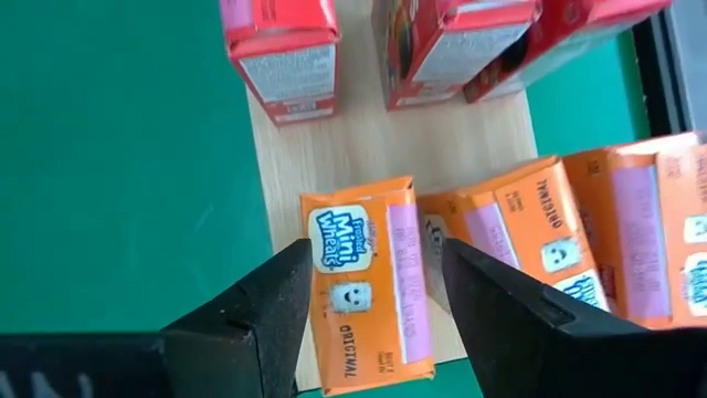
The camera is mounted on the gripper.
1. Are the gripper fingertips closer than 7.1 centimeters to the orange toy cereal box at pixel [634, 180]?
No.
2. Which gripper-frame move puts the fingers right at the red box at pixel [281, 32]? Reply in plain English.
That's 3.6 centimeters to the left, 6.6 centimeters up and 4.3 centimeters forward.
